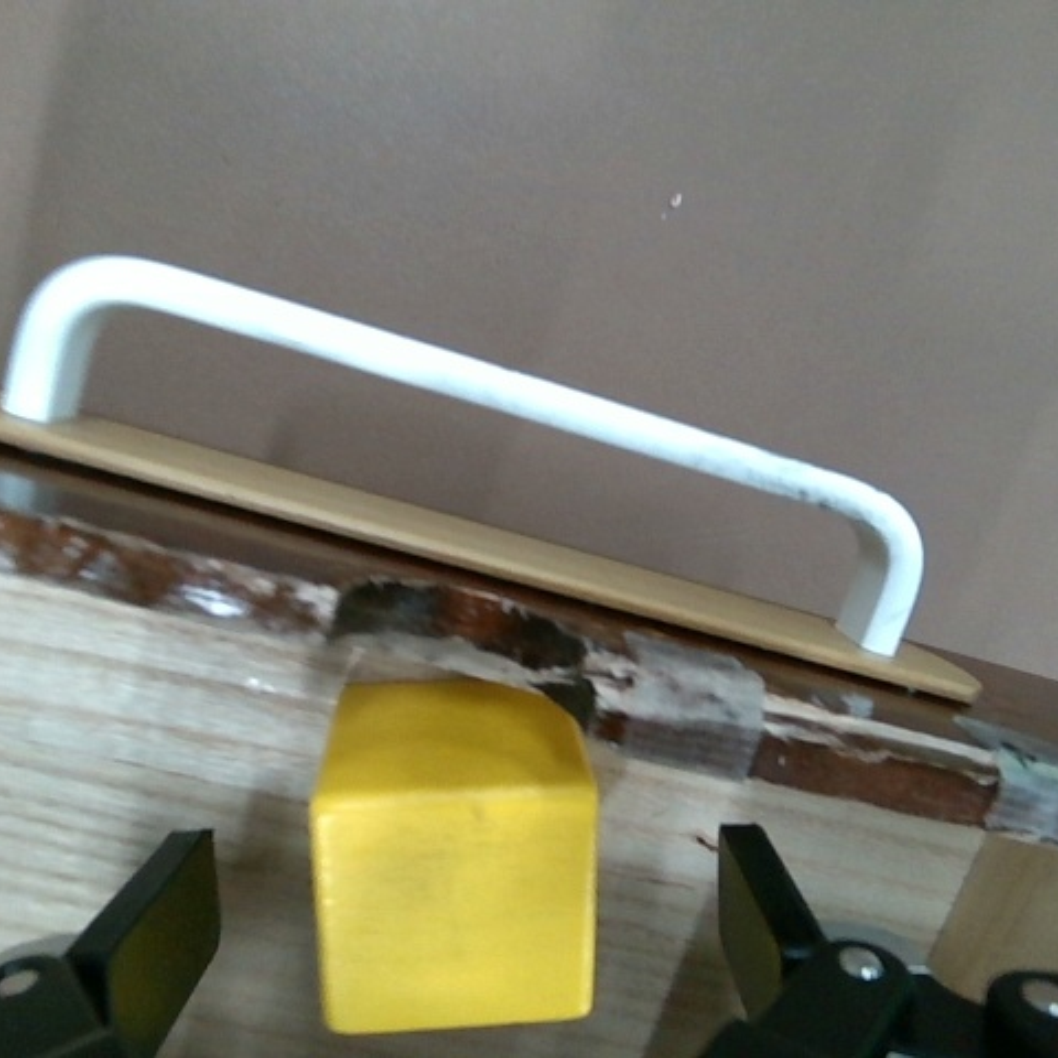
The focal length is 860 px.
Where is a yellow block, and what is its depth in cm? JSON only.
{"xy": [455, 805], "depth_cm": 14.4}
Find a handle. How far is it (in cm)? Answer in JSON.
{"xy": [67, 309], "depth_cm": 13.6}
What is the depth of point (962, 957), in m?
0.21
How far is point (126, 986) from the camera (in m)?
0.12
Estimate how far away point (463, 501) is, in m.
0.30
